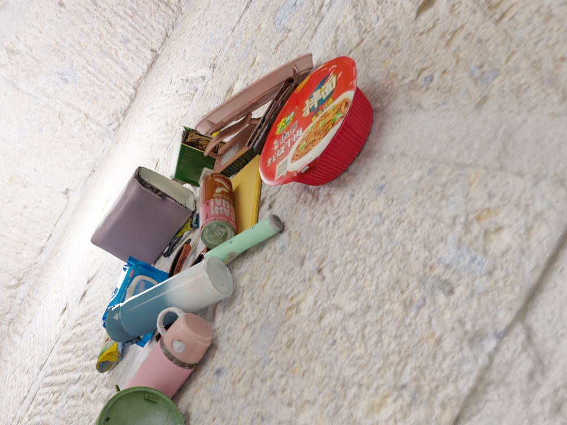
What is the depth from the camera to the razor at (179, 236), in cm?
108.2
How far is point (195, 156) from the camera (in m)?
1.03
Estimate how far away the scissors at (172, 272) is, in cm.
92.5
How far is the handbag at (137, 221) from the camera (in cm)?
114.9
